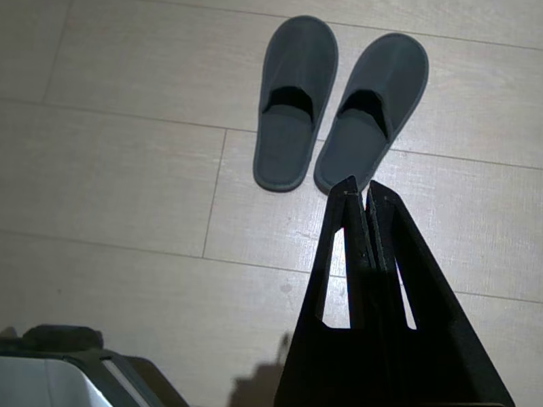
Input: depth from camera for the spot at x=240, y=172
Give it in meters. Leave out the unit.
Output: 0.664
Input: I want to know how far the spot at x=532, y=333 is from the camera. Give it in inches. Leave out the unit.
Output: 22.3
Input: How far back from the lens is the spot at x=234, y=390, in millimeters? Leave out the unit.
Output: 602
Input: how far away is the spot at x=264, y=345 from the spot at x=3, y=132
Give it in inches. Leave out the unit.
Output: 19.9
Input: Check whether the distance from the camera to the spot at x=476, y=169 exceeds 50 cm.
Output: Yes.
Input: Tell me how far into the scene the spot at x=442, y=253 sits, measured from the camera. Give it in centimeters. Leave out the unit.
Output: 60.4
